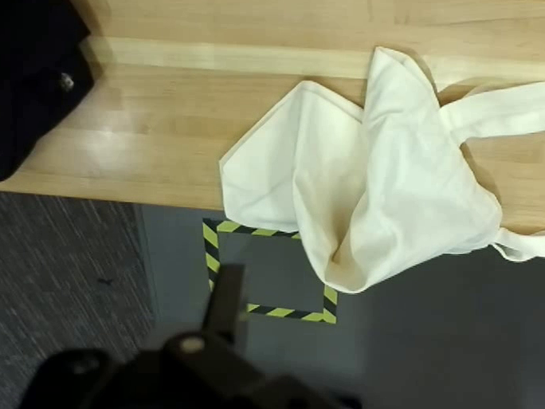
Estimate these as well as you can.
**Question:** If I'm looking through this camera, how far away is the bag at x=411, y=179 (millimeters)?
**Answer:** 536

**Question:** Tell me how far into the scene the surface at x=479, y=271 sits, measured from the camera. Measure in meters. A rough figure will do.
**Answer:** 1.84

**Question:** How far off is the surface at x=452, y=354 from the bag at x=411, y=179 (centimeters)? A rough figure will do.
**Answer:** 175

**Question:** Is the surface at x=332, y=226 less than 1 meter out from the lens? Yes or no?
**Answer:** yes

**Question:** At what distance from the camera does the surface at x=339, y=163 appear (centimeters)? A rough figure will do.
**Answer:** 59

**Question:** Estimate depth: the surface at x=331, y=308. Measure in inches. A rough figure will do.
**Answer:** 83

